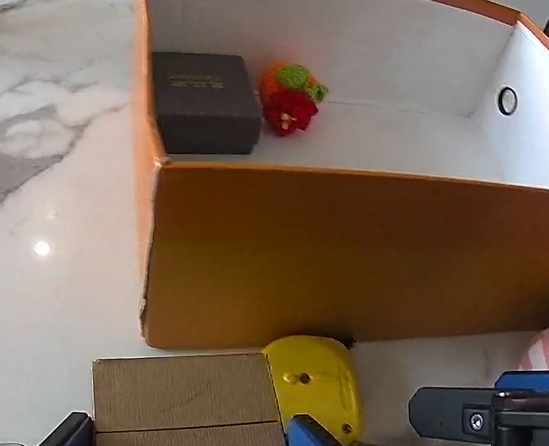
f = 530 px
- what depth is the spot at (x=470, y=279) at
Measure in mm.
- 220 mm
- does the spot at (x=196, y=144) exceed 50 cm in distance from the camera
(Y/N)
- N
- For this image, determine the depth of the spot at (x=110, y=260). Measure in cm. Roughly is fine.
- 25 cm
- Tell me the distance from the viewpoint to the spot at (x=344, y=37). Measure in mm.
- 339 mm
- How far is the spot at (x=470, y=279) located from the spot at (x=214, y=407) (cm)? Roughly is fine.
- 14 cm
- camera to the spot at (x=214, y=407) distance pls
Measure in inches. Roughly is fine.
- 5 in
